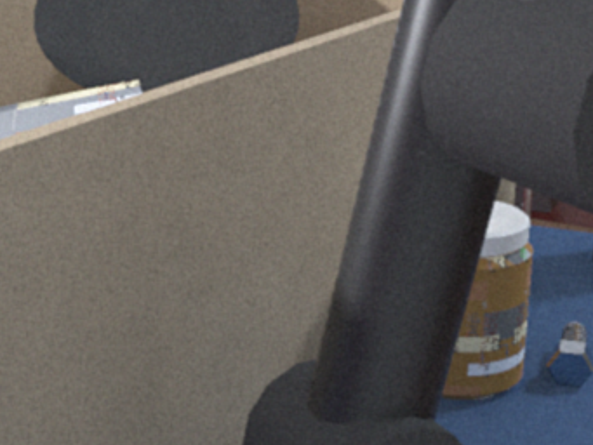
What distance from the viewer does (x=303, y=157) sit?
2.334 ft

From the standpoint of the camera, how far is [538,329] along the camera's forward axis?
0.885 metres

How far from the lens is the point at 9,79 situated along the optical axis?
104.8 centimetres

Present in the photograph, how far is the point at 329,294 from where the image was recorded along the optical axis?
2.520 feet

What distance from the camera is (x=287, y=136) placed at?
0.692m

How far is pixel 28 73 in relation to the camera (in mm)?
1067

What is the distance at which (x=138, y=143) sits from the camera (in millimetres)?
577

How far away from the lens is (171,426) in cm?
64.1

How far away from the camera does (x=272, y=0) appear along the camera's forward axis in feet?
3.135
